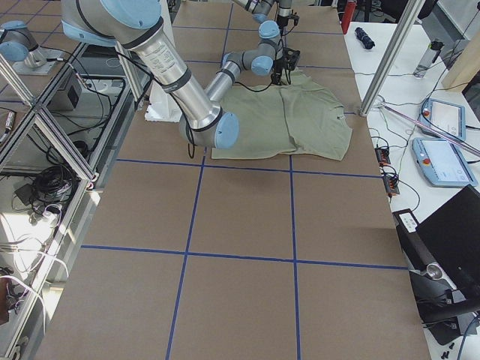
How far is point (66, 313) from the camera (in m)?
0.907
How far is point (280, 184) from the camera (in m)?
1.201
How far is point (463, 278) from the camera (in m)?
0.888
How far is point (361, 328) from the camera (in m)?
0.882
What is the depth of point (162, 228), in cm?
108.0
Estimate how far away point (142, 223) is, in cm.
109.1
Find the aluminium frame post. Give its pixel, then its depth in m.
(401, 31), 1.073 m
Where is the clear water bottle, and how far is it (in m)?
(427, 59), 1.833 m
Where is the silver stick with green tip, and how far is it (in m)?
(435, 130), 1.477 m
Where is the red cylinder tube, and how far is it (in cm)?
(348, 13), 197.5 cm
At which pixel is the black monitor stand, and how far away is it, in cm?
(439, 306), 97.5 cm
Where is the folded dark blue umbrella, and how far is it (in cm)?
(365, 39), 200.4 cm
